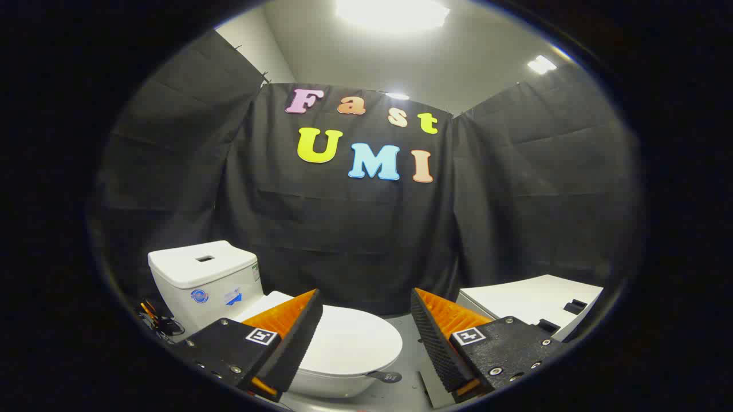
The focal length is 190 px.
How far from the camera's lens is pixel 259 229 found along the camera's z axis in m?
0.986

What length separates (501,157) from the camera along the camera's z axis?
0.995 metres

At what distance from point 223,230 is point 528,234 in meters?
1.782

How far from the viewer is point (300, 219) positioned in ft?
3.536

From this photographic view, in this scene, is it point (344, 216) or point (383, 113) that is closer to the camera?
point (344, 216)

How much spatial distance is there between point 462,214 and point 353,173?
794 millimetres

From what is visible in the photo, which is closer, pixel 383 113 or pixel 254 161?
pixel 254 161

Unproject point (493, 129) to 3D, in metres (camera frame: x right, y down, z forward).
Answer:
(0.927, -0.736, 1.080)

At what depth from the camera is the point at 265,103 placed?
1.045 metres

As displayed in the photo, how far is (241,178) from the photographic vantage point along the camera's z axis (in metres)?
0.978

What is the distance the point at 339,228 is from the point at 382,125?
3.164ft

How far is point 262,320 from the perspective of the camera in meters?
0.087

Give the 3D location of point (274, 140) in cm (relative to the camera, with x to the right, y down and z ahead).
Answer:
(-65.6, -56.4, 105.6)

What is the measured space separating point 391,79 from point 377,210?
2.167 meters

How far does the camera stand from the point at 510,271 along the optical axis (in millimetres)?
775

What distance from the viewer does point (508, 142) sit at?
94.6cm

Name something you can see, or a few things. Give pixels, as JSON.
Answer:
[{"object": "white tank", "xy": [203, 280]}, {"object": "bowl", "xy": [329, 382]}]

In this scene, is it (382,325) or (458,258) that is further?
(458,258)
